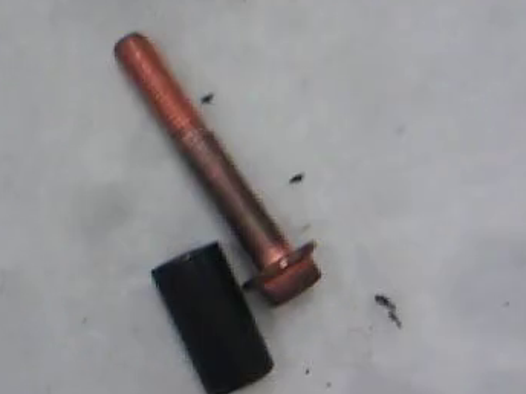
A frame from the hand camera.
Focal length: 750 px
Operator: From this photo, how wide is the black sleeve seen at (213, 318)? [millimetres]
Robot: 18 mm
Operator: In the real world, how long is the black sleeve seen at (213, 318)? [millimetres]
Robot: 35 mm
